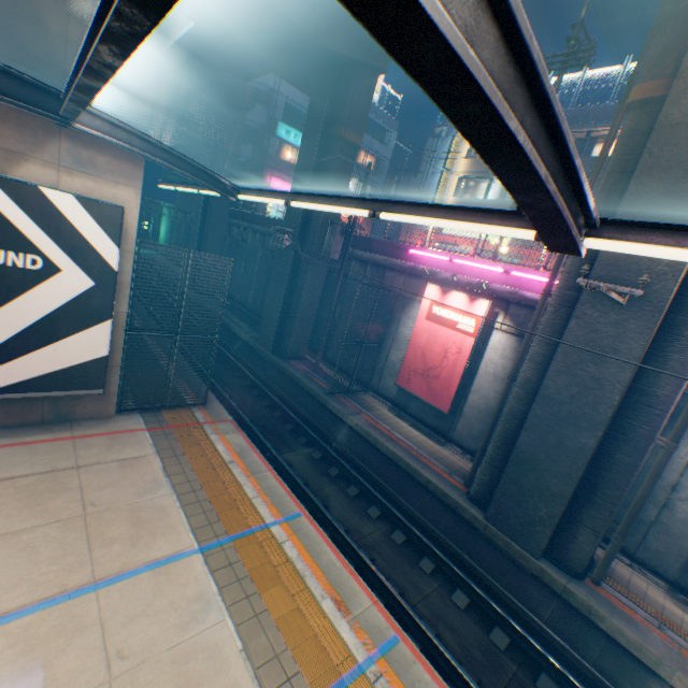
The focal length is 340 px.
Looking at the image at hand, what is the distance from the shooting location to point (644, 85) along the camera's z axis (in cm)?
764

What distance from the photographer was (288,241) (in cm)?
1361

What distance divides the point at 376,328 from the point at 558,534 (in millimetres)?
9518

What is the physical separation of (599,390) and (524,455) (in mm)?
2407

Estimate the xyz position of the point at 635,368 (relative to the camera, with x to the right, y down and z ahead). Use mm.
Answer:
(6426, 533, 7574)

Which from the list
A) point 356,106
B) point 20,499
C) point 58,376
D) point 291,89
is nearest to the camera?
point 20,499

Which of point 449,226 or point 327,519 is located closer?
point 449,226

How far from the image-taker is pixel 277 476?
8.98 m

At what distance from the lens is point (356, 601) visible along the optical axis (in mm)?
6270

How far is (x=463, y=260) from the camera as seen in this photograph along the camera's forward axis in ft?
44.6

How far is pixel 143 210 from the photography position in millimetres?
51531

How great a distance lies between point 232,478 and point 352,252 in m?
12.5

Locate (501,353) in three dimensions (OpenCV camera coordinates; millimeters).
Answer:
(5522, 320, 12062)

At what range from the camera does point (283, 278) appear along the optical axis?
1756cm

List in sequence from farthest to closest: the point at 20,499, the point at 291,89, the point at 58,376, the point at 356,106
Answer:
the point at 291,89 → the point at 356,106 → the point at 58,376 → the point at 20,499

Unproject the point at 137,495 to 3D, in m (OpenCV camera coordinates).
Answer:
(-4.32, 3.15, 7.18)

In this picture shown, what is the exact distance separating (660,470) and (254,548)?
884cm

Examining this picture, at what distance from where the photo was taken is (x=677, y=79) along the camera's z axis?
699cm

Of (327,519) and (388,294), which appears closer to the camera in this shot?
(327,519)

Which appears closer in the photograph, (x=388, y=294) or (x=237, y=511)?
(x=237, y=511)

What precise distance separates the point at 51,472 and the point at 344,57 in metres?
16.8

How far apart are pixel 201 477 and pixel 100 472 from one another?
2.07 meters

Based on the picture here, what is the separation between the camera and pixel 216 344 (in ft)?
35.4
